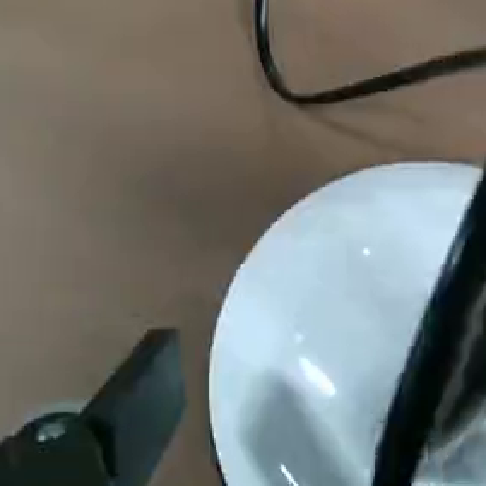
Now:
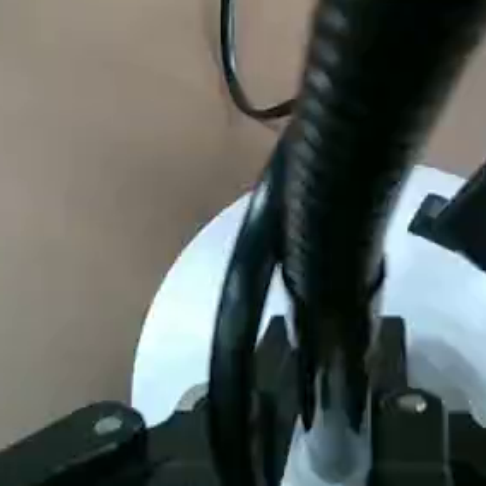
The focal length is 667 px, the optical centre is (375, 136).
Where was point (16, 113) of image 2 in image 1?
[56, 88]
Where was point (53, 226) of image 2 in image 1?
[98, 199]
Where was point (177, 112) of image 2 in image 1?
[214, 90]
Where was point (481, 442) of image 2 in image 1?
on the gripper
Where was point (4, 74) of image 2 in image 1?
[43, 49]
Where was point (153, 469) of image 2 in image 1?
on the gripper
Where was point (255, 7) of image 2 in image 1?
out of view
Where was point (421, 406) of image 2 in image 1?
on the gripper
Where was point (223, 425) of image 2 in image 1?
on the gripper
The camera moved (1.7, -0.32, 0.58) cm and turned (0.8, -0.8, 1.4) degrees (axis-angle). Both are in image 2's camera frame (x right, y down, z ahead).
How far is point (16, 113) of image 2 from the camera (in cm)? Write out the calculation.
Match in image 1: (56, 88)
Lens distortion: small
Corrected for the turn = (56, 88) rotated by (-0.8, 0.8, -1.4) degrees = (67, 105)
Shift in x = 67 - 16 = 51 px
Pixels from centre = 67 - 375 = -308 px
Depth = (focal length * move right - pixels from centre * move ahead) / shift = (667 * 1.7 - (-308) * 0.58) / 51 = (1133.9 - (-178.64)) / 51 = 1312.54 / 51 = 25.7 cm
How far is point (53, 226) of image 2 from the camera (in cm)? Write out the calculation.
Match in image 1: (98, 199)
Lens distortion: small
Corrected for the turn = (98, 199) rotated by (-0.8, 0.8, -1.4) degrees = (110, 215)
Shift in x = 110 - 53 = 57 px
Pixels from centre = 110 - 375 = -265 px
Depth = (focal length * move right - pixels from centre * move ahead) / shift = (667 * 1.7 - (-265) * 0.58) / 57 = (1133.9 - (-153.7)) / 57 = 1287.6 / 57 = 22.6 cm
